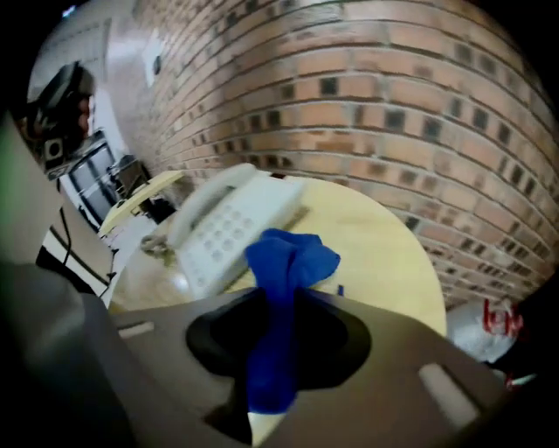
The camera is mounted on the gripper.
Report the depth value at point (x=245, y=109).
[A] 22 cm
[B] 15 cm
[C] 32 cm
[D] 46 cm
C

Of point (x=248, y=123) and point (x=200, y=277), which has the smaller depth?
[A] point (x=200, y=277)
[B] point (x=248, y=123)
A

How far does point (x=199, y=223) lie from the point of view of this shot?
[A] 2 cm
[B] 5 cm
[C] 20 cm
[D] 10 cm
C

